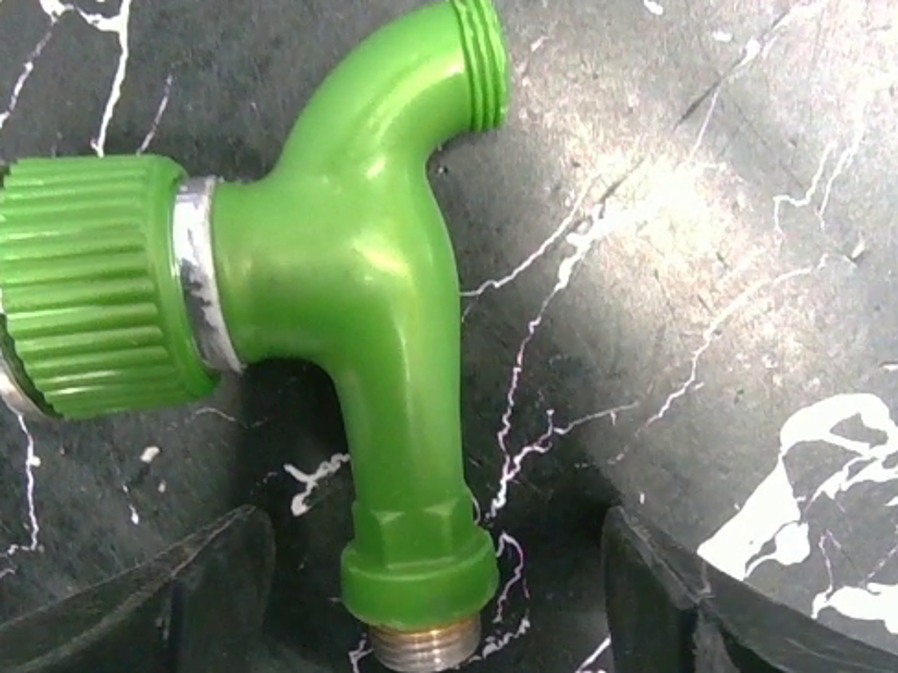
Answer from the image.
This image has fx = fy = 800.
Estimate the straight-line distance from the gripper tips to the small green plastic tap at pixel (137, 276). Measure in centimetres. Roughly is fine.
Measured from the fingertips, the small green plastic tap at pixel (137, 276) is 7 cm away.
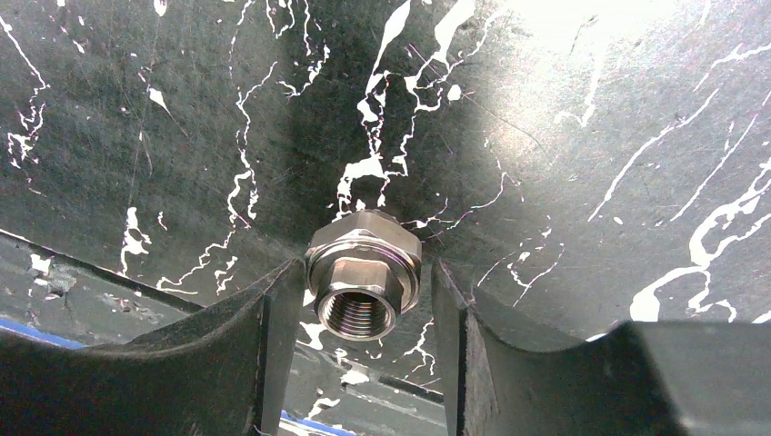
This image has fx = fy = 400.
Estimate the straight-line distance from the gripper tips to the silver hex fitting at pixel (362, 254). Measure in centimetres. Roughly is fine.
Measured from the fingertips, the silver hex fitting at pixel (362, 254) is 3 cm away.
